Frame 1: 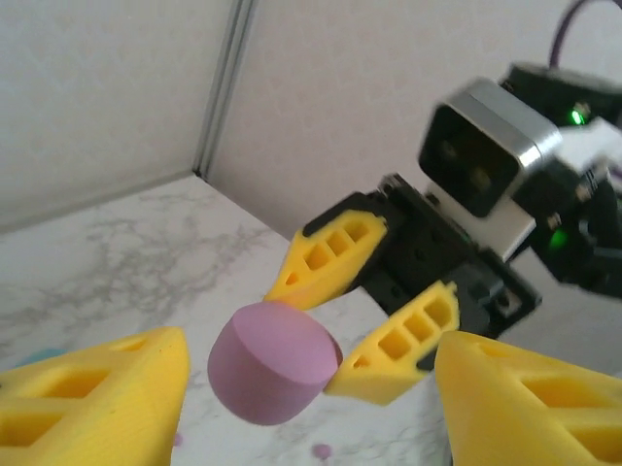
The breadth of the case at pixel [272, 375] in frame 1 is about 3.9 centimeters.
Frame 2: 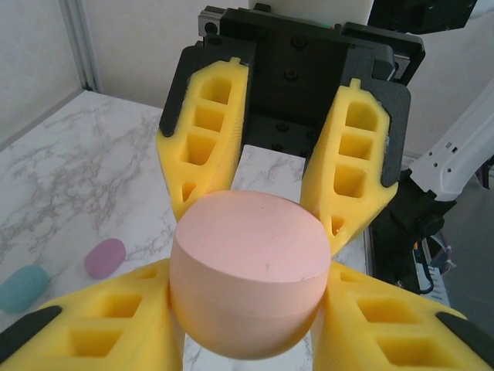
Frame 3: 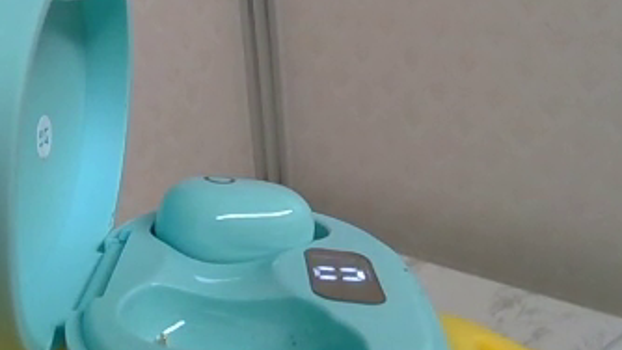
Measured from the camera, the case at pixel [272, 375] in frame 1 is 11.5 centimeters away.
